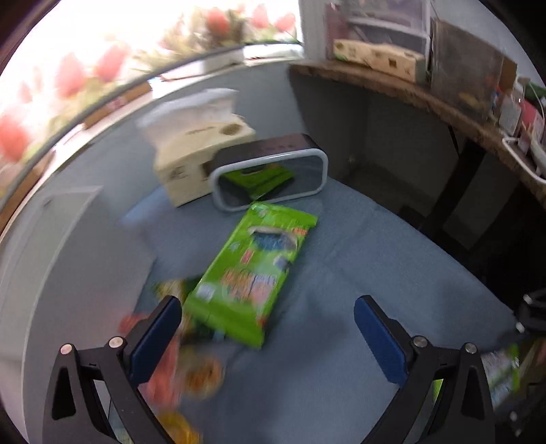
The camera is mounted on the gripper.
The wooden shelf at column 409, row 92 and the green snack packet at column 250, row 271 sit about 0.449 m from each other.
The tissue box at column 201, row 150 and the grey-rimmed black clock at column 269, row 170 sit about 0.089 m from each other.
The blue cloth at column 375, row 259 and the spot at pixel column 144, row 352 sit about 0.221 m from each other.
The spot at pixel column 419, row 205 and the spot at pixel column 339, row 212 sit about 1.127 m from each other.
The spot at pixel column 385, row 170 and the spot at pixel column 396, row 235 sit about 1.142 m from each other.
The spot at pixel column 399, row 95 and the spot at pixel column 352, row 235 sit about 0.343 m from each other.
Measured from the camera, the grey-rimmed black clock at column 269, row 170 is 0.227 m away.
